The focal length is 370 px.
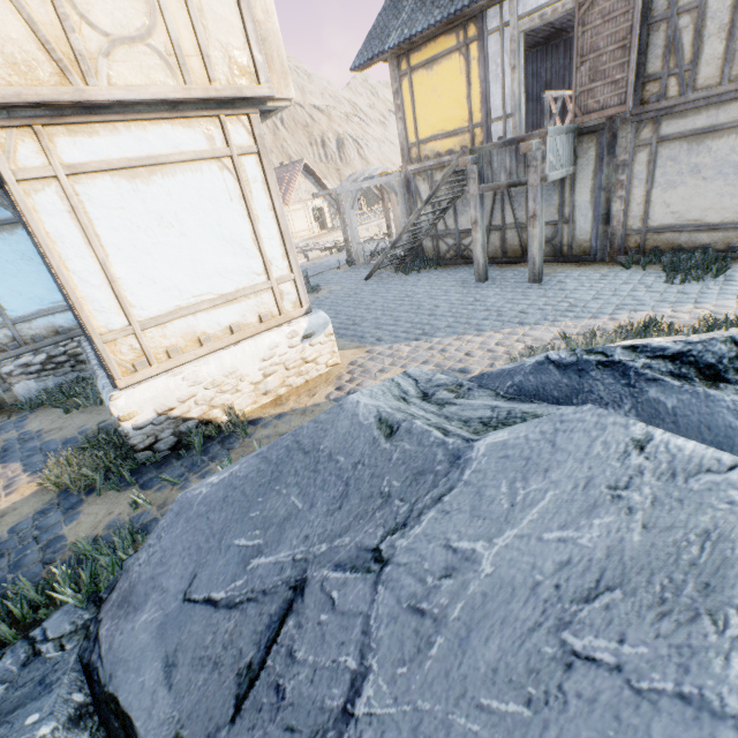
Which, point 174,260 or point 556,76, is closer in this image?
point 174,260

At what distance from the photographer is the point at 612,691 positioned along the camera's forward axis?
1.16 m

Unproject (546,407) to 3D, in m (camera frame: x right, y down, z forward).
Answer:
(0.98, 0.21, 2.04)

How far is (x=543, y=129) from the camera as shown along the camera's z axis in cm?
716

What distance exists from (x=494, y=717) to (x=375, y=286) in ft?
35.4

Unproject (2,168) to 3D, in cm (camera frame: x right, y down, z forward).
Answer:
(-363, -198, 365)

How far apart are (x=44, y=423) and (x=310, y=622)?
7622 mm

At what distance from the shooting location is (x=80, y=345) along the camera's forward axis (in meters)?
7.86

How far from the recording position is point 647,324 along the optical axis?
5215 mm

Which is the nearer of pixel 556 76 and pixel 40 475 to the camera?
pixel 40 475

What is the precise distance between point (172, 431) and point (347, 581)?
420 cm

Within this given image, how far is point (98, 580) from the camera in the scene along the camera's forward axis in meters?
2.94

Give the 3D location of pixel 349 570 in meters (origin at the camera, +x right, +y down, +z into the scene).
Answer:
(-0.09, 0.93, 1.71)

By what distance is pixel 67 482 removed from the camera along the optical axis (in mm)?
4500

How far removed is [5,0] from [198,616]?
5420 millimetres

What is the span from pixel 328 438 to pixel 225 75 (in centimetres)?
497

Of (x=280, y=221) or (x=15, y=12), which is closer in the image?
(x=15, y=12)

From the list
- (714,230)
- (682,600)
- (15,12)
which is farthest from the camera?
(714,230)

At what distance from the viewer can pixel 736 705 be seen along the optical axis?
1.05 m

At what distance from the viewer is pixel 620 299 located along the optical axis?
22.2 feet

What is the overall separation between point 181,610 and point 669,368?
3064 mm

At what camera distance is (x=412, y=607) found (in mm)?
1486

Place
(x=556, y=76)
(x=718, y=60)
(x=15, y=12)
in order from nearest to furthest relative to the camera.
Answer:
(x=15, y=12) → (x=718, y=60) → (x=556, y=76)
